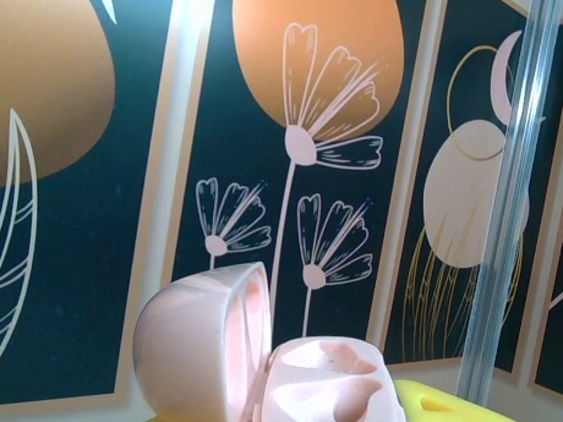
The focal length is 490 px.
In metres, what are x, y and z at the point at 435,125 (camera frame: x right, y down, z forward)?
(0.235, -0.131, 0.727)

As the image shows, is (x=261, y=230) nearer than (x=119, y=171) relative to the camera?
No

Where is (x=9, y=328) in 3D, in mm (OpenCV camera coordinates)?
(-247, 107, 456)

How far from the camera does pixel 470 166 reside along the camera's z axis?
2.580ft

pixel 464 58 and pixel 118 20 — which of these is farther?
pixel 464 58

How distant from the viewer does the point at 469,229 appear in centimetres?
80.7

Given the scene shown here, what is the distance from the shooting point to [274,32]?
1.847ft

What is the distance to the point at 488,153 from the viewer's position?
811 mm

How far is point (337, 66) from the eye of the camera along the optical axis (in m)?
0.616

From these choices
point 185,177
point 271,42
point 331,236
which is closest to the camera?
point 185,177

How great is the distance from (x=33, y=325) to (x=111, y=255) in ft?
0.309

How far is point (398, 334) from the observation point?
739 mm

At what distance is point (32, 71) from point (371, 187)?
1.381 feet

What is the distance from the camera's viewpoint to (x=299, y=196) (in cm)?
61.0

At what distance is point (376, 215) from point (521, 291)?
33.2cm

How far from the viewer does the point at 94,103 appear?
0.474 meters

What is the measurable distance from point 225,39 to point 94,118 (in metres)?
0.162
